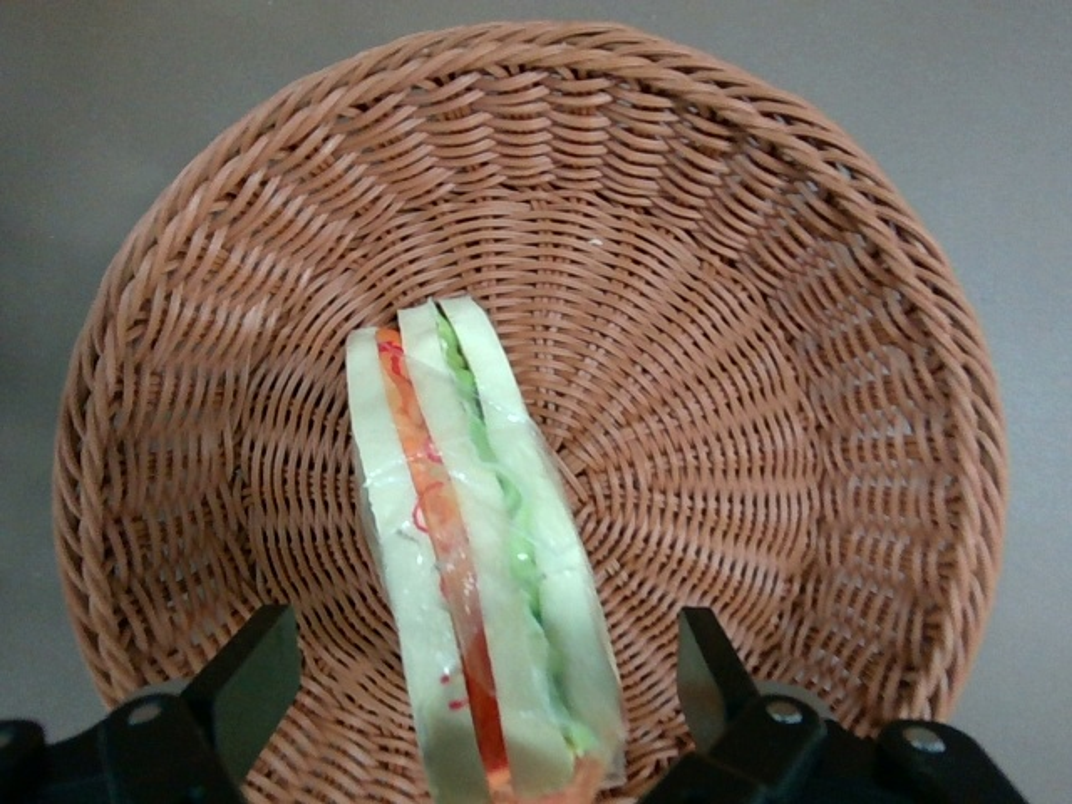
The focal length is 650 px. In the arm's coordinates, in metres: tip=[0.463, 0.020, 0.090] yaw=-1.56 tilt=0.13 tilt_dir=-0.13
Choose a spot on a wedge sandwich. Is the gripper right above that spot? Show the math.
Wedge sandwich: pixel (479, 570)
Where the gripper would land: (492, 618)
Offset right in the picture ≈ -0.003 m
Offset up in the picture ≈ 0.016 m
Picture right, in the arm's axes = (cos(yaw), sin(yaw)) = (cos(-1.56), sin(-1.56)) = (0.011, -1.000)
Picture up, in the arm's axes = (-sin(yaw), cos(yaw)) = (1.000, 0.011)
Move = offset right × picture right + offset up × picture up = -0.003 × (0.011, -1.000) + 0.016 × (1.000, 0.011) = (0.016, 0.003) m
New position = tip + move = (0.463, 0.020) + (0.016, 0.003) = (0.479, 0.023) m
Length of the move = √(0.016² + 0.003²) = 0.016 m
Lined up (within 0.02 m)? 0.016 < 0.02, so yes
